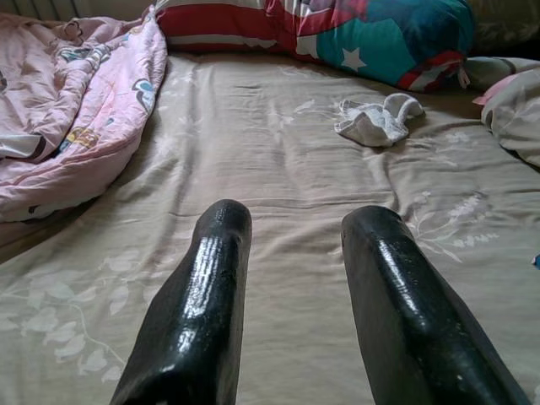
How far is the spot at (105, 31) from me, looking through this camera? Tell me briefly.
987 mm or so.
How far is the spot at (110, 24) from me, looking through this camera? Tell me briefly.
1023 mm or so.
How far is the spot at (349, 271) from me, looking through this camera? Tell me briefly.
99 mm or so.
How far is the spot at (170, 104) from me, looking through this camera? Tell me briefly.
719 mm or so.
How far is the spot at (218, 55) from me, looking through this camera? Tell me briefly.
963 mm or so.
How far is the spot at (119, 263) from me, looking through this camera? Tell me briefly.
387 mm or so.
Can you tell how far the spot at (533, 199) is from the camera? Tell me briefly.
About 501 mm.
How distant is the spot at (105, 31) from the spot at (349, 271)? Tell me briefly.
1148 mm or so.
